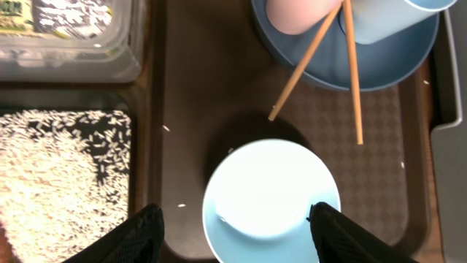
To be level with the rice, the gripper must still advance 10.0 cm.
